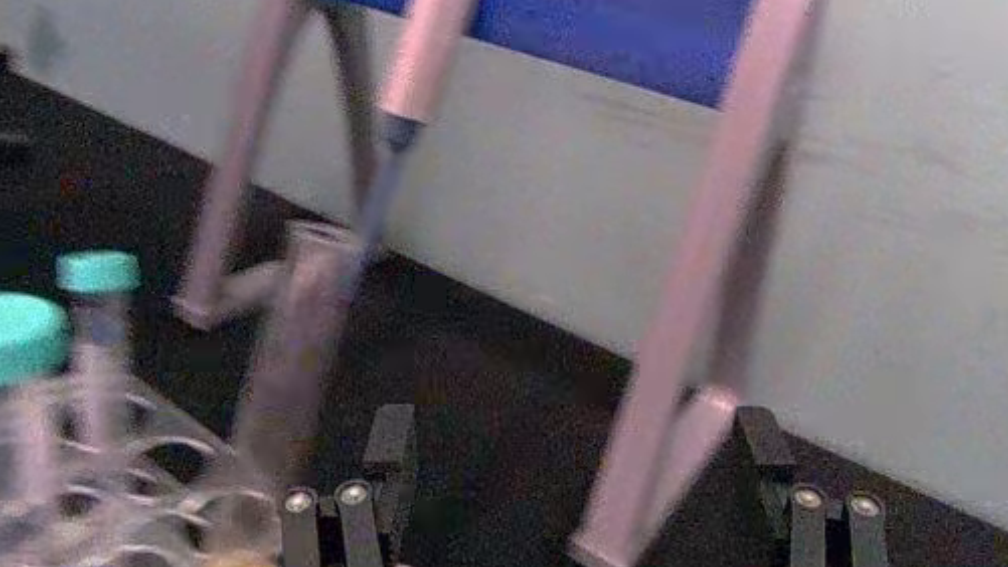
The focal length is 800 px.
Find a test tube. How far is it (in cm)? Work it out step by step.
Pixel: (103, 278)
Endpoints: (95, 252), (123, 459)
Apparent size = sqrt((123 - 95)^2 + (459 - 252)^2) = 209 px
Physical size: about 7.7 cm
Distance from the camera = focal length * physical size / apparent size = 800 * 7.7 / 209 = 29.5 cm
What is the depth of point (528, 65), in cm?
52.7
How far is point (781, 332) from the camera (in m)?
0.473
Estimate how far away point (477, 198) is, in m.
0.569
